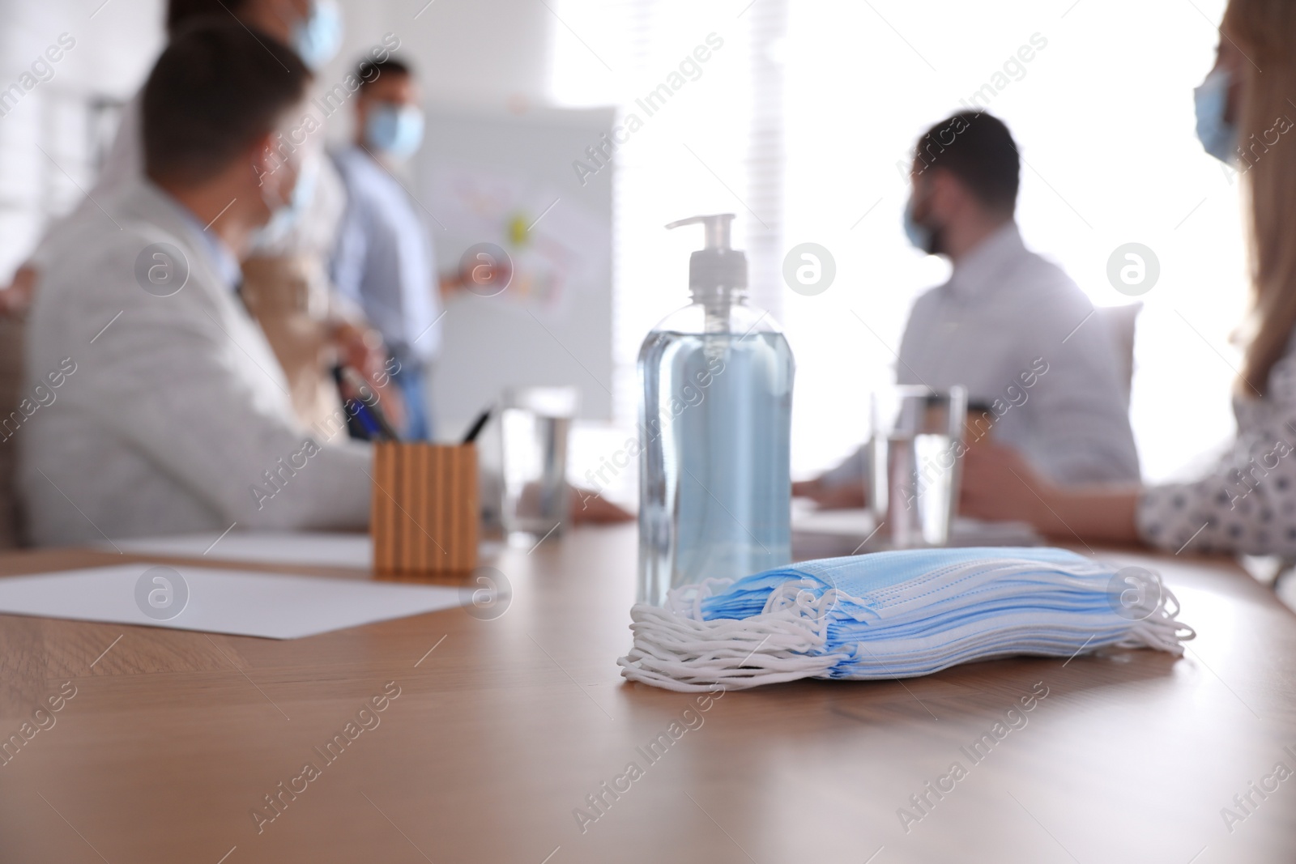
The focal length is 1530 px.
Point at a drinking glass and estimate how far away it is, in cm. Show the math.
Location: (915, 462)
Opposite edges: (911, 546), (919, 386)
Size in pixels = sqrt((919 - 911)^2 + (546 - 386)^2) = 160 px
Physical size ≈ 10.6 cm
Depth = focal length * physical size / size in pixels = 1530 * 10.6 / 160 = 101.4 cm
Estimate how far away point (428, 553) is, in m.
0.899
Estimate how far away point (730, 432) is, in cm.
68.6
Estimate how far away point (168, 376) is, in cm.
108.5
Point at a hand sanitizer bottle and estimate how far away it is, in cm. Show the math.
Location: (713, 432)
Opposite edges: (701, 579), (725, 214)
Size in pixels = sqrt((725 - 701)^2 + (579 - 214)^2) = 366 px
Physical size ≈ 16.5 cm
Depth = focal length * physical size / size in pixels = 1530 * 16.5 / 366 = 69.0 cm
